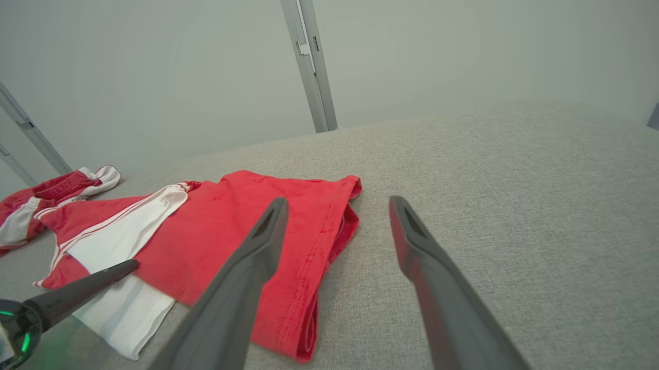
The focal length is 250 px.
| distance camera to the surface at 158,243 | 10.3 inches |
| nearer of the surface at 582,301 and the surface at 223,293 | The surface at 223,293 |
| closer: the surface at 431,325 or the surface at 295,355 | The surface at 431,325 |
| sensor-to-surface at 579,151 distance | 10.9 inches |
